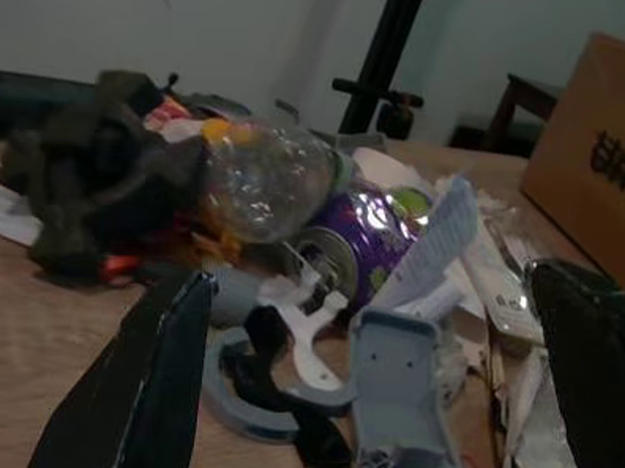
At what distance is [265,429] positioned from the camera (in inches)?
10.49

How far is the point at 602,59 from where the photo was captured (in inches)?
23.82

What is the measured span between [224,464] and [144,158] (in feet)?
0.48

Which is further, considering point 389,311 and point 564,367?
point 389,311

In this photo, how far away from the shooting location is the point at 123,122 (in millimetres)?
316

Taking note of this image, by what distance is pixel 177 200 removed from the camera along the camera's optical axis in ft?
1.02

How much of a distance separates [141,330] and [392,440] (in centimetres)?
21.7

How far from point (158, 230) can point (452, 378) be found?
0.558ft

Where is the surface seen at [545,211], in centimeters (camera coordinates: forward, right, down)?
(64.4, 23.7, -2.3)

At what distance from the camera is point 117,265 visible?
0.32 meters

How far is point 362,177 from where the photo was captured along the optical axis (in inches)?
16.91

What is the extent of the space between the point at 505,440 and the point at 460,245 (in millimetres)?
102

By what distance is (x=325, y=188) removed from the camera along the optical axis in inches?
13.62

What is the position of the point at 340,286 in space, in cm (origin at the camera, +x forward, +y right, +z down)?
(34.6, 1.5, 2.8)

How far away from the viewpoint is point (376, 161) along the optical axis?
0.46m

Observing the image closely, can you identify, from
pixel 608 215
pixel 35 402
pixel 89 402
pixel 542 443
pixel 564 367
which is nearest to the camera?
pixel 89 402

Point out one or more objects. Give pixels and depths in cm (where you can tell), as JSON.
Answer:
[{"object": "grey plastic bracket", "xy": [406, 394], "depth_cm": 30.9}, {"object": "purple can", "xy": [363, 238], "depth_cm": 34.9}, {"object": "crushed clear bottle", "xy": [262, 174]}]

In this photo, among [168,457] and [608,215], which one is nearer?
[168,457]
